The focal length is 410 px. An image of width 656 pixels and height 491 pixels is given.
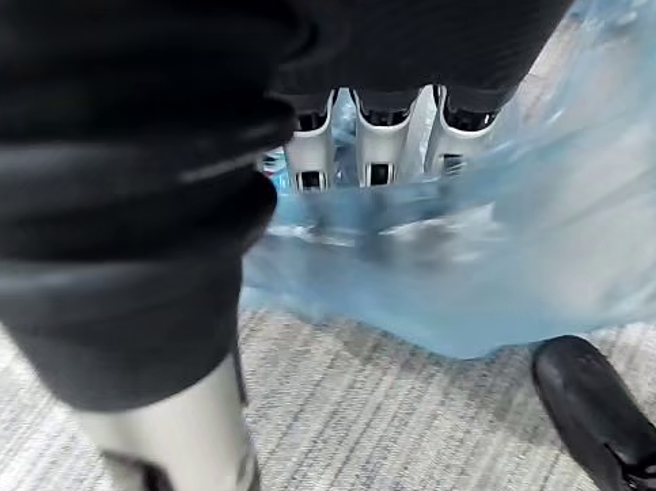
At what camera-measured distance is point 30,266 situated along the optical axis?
5.0cm

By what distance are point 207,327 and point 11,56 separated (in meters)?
0.049

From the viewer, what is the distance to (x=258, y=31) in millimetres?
56

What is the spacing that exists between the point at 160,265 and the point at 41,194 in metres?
0.015

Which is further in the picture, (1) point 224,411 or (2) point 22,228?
(1) point 224,411

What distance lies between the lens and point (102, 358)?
7.1 centimetres

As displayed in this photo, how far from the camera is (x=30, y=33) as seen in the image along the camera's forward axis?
0.045 metres

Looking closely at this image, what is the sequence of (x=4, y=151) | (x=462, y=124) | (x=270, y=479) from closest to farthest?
(x=4, y=151) < (x=462, y=124) < (x=270, y=479)

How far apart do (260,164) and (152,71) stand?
20 millimetres

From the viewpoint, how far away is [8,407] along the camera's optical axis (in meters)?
0.449

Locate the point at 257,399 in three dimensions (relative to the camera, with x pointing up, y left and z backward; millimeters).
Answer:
(-147, 66, -399)

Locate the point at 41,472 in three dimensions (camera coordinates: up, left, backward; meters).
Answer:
(-0.224, 0.282, -0.426)

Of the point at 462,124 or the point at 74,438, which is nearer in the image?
the point at 462,124

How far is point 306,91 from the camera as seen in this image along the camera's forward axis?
0.083 meters

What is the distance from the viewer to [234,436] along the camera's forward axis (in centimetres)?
9.8

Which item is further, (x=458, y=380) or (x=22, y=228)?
(x=458, y=380)

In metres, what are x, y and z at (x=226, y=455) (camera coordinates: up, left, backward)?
(-0.048, 0.023, -0.097)

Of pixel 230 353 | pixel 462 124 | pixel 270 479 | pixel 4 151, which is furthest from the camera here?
pixel 270 479

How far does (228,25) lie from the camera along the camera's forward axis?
0.173 ft

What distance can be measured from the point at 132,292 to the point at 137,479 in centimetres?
5.5

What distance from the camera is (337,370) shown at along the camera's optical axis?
0.395 meters

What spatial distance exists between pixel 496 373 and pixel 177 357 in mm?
370

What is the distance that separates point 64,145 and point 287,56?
3.3cm
